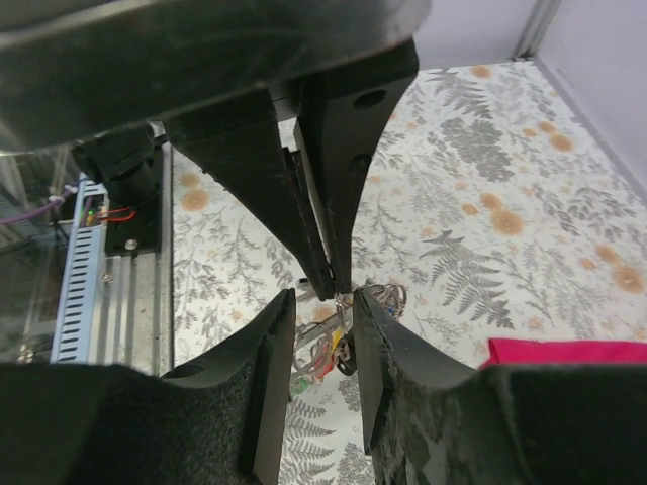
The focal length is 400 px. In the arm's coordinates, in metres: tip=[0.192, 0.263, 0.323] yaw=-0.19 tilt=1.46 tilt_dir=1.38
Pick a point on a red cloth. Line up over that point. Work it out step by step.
Red cloth: pixel (506, 351)
Going straight down, the gripper lands at: (325, 296)
Offset right in the image ≈ 0.215 m
Offset up in the image ≈ 0.082 m (as if seen from straight overhead; perspective puts the point's pixel below the landing spot)
Image right, in the arm's axes = (cos(yaw), sin(yaw)) = (cos(-0.19), sin(-0.19)) = (0.982, -0.189)
Image up, in the arm's axes = (-sin(yaw), cos(yaw)) = (0.189, 0.982)
Move = offset right × image right + offset up × image up = 0.215 × (0.982, -0.189) + 0.082 × (0.189, 0.982) = (0.227, 0.040) m
New position = tip + move = (0.192, 0.263) + (0.227, 0.040) = (0.419, 0.303) m
Distance to move = √(0.227² + 0.040²) = 0.230 m
Lined up before moving (within 0.02 m)? 0.230 ≥ 0.02, so no
